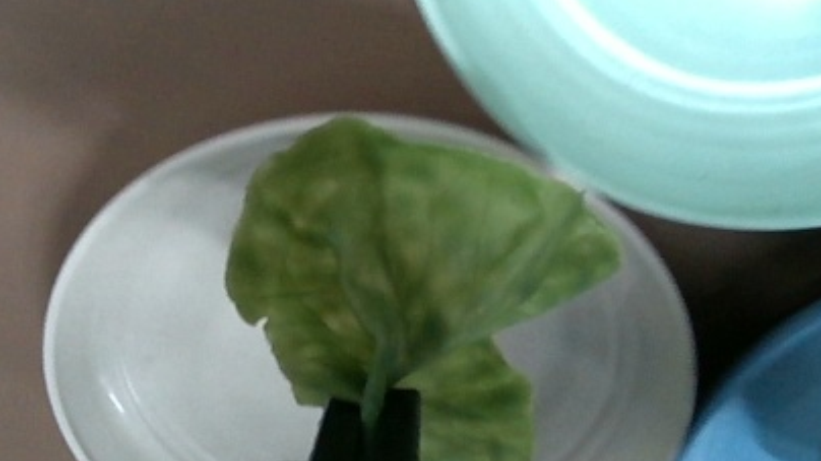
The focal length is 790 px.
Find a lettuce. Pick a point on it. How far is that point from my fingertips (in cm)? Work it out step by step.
Where the fingertips would meet: pixel (373, 458), depth ≈ 16.4 cm
Lettuce: pixel (383, 258), depth ≈ 15.5 cm
Ahead = object depth − fingertip depth = 15.5 − 16.4 = -0.9 cm
Right of the fingertips ≈ 0.2 cm
Down from the fingertips ≈ -4.3 cm
Straight-line distance = √(ahead² + right² + down²) = √((-0.9)² + 0.2² + (-4.3)²) = 4.4 cm
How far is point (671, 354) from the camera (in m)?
0.234
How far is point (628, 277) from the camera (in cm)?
22.7
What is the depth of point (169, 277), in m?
0.238
